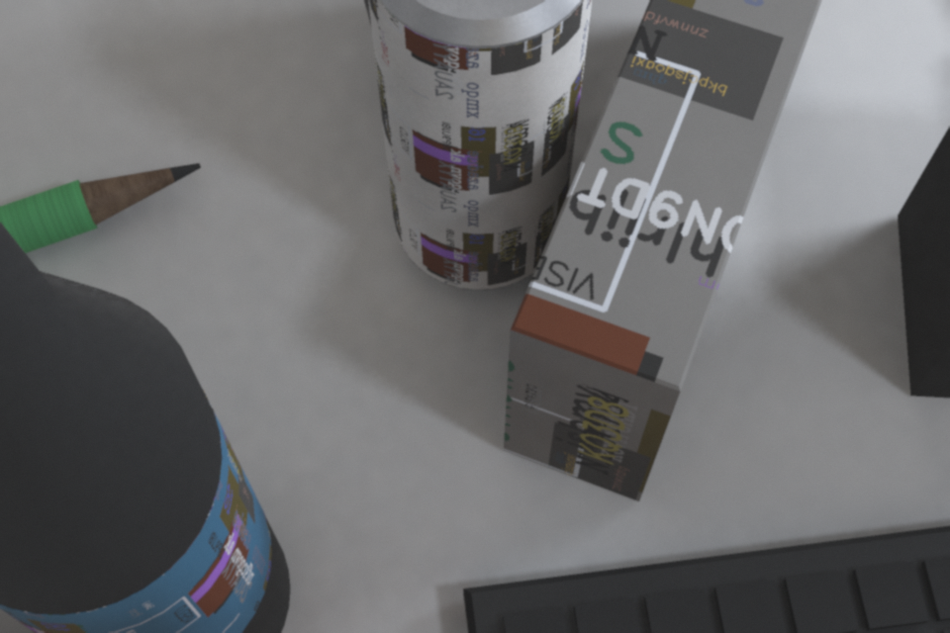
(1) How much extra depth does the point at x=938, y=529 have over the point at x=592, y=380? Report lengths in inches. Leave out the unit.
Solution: 2.0
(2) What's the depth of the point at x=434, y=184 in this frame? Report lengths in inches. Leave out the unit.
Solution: 14.4
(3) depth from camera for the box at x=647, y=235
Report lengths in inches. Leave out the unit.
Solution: 13.1
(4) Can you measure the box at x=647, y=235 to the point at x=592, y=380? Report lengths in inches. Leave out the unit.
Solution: 1.5
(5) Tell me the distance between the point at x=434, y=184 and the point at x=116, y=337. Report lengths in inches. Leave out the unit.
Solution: 5.6
